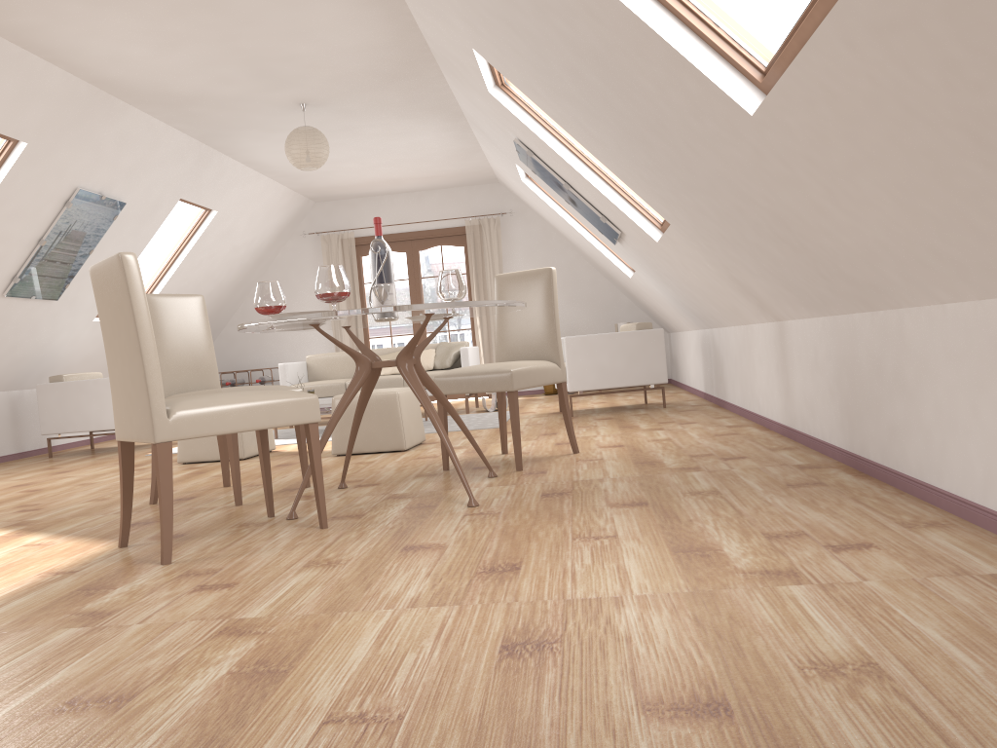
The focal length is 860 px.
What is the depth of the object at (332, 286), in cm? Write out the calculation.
Edges: (336, 264), (336, 308)
Actual size ~ 16.7 cm
Size in pixels = 308 - 264 = 44 px
Depth = focal length * actual size / size in pixels = 860 * 16.7 / 44 = 326.4 cm
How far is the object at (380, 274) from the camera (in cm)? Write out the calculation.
Edges: (379, 235), (382, 305)
Actual size ~ 29.7 cm
Size in pixels = sqrt((382 - 379)**2 + (305 - 235)**2) = 70 px
Depth = focal length * actual size / size in pixels = 860 * 29.7 / 70 = 364.9 cm
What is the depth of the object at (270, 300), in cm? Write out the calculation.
Edges: (270, 281), (270, 316)
Actual size ~ 14.7 cm
Size in pixels = 316 - 281 = 35 px
Depth = focal length * actual size / size in pixels = 860 * 14.7 / 35 = 361.2 cm
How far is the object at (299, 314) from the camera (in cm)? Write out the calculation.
Edges: (269, 316), (336, 314)
Actual size ~ 26.2 cm
Size in pixels = sqrt((336 - 269)**2 + (316 - 314)**2) = 67 px
Depth = focal length * actual size / size in pixels = 860 * 26.2 / 67 = 336.3 cm
